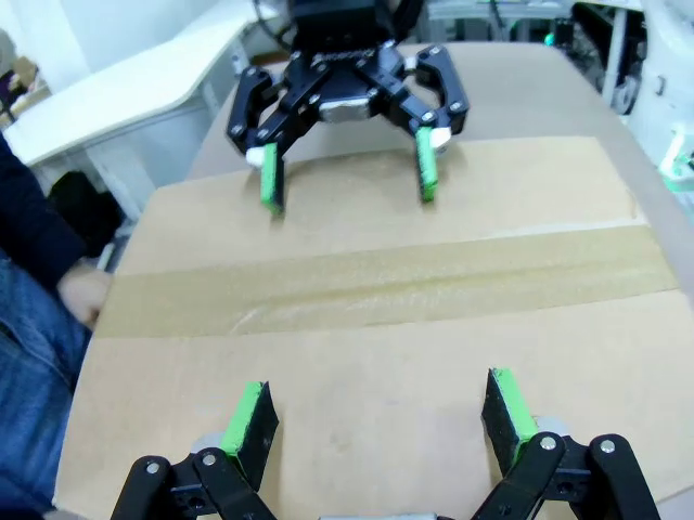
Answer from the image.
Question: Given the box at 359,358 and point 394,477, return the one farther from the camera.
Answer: The box at 359,358 is further away.

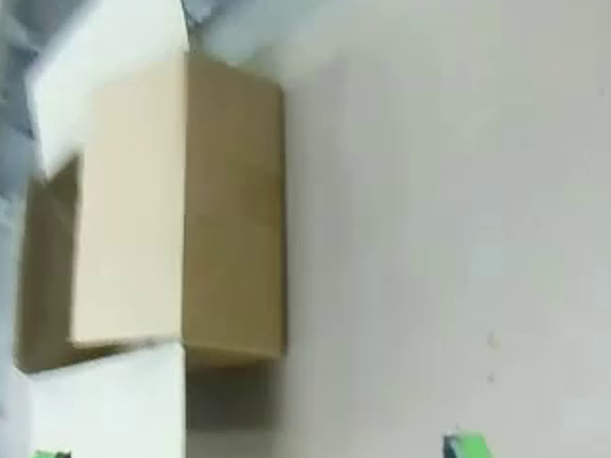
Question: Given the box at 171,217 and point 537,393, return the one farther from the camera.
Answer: The box at 171,217 is further away.

